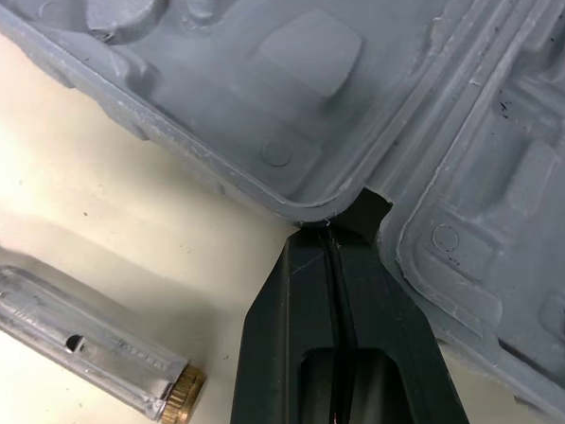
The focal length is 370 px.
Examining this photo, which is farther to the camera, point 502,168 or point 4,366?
point 502,168

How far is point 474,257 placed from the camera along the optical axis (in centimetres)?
9.4

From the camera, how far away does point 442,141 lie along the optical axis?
96mm

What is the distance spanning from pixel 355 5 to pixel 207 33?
50 mm

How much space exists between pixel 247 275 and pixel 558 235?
8.7cm

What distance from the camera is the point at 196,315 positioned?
9.0cm

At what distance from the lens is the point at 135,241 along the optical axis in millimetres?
93

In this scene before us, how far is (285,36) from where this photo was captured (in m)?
0.12

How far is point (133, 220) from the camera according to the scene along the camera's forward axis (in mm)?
94

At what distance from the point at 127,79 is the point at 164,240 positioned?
0.141ft

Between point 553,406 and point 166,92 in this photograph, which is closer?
point 553,406

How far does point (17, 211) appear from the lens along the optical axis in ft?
0.30

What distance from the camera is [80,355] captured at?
0.08 m

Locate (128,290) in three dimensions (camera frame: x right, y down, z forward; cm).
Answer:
(-3.7, 1.9, 9.0)

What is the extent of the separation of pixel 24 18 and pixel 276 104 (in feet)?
0.22

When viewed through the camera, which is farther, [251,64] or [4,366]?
[251,64]

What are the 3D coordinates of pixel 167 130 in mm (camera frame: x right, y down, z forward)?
(-29, -20, 93)

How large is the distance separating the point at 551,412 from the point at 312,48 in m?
0.11

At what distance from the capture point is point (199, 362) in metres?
0.09

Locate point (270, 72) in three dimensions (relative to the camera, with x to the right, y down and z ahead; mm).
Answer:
(-4, -43, 113)

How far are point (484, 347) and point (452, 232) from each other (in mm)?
28
